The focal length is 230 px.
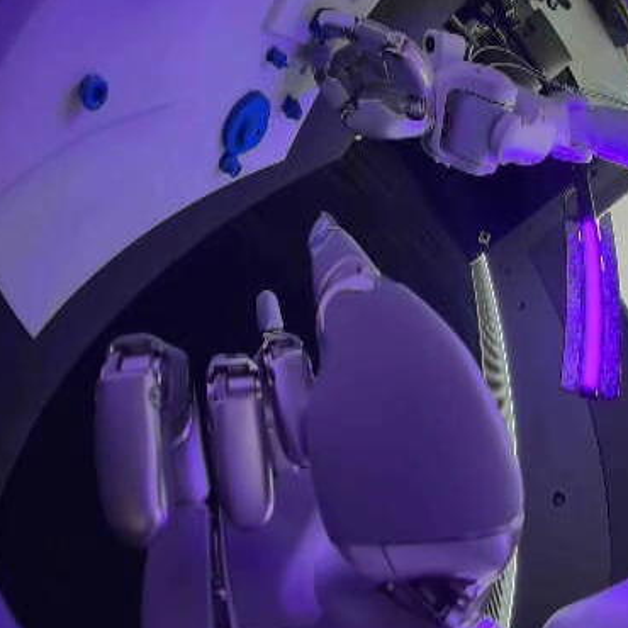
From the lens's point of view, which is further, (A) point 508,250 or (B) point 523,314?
(A) point 508,250

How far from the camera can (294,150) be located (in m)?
0.400

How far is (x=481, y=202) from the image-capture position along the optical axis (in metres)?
1.859

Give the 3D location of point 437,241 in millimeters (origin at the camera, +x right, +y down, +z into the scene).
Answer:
(1075, -527, 1809)

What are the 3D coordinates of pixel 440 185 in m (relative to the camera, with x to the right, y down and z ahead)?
(1.264, -1.075, 1.992)

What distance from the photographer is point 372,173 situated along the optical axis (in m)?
1.593

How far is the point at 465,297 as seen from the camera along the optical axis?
172.6 centimetres

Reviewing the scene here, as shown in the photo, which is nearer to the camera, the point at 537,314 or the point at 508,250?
the point at 537,314

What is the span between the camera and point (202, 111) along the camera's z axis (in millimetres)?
156

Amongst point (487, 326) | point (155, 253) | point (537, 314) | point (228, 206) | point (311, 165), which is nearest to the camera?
point (155, 253)

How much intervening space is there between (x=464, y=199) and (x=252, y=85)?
2.482 m

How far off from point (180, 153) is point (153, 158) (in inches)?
1.18

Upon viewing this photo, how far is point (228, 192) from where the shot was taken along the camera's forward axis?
1.035 ft

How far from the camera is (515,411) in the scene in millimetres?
1007

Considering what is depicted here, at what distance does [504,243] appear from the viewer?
178.2cm

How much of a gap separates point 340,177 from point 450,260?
1228 mm

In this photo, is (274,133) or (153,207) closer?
(153,207)

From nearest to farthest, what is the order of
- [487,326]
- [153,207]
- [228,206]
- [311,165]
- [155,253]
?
[153,207] < [155,253] < [228,206] < [311,165] < [487,326]

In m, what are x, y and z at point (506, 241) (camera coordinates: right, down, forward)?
(1.926, -0.626, 1.770)

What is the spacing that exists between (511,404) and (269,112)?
164.5 centimetres

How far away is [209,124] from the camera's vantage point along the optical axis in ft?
0.573

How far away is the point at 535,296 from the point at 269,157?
197.2cm

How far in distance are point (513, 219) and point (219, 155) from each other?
2.721 meters
